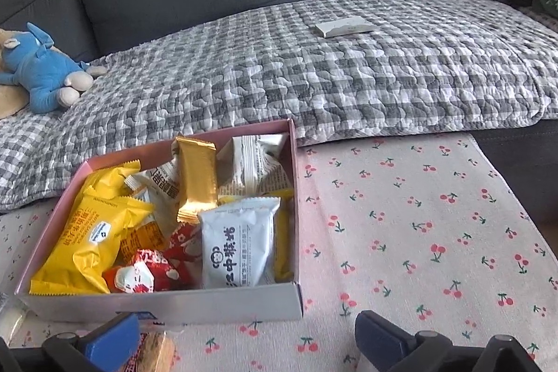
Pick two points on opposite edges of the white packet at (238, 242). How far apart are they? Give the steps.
Physical span ≈ 5.0 cm
Endpoints: (202, 244), (273, 241)
Span in pixels = √((273 − 202)² + (244 − 241)²) = 71 px
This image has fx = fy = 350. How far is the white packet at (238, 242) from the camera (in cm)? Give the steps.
Depth = focal length × physical span ÷ span in pixels = 350 × 5.0 ÷ 71 = 24.6 cm
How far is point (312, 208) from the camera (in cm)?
30.8
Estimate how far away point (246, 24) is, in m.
0.60
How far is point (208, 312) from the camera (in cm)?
23.8
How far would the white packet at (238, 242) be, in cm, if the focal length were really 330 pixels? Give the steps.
Depth = focal length × physical span ÷ span in pixels = 330 × 5.0 ÷ 71 = 23.2 cm
